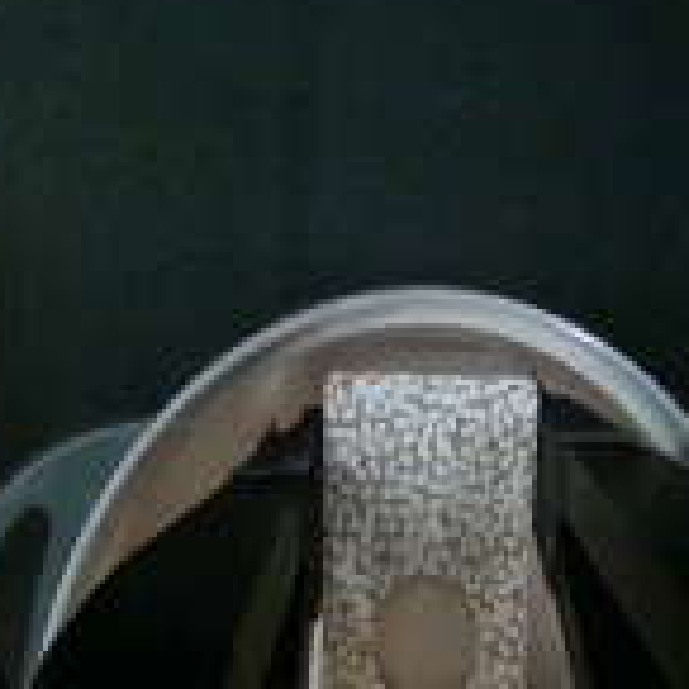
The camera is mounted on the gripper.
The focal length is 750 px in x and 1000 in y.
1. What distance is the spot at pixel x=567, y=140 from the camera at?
14.9 cm
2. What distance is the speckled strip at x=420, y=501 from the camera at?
12.4 cm
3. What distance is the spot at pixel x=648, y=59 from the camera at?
14.7 cm
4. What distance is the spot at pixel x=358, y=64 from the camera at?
15.2 cm
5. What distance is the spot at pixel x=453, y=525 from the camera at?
12.4 cm
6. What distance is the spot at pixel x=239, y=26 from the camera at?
15.4 cm
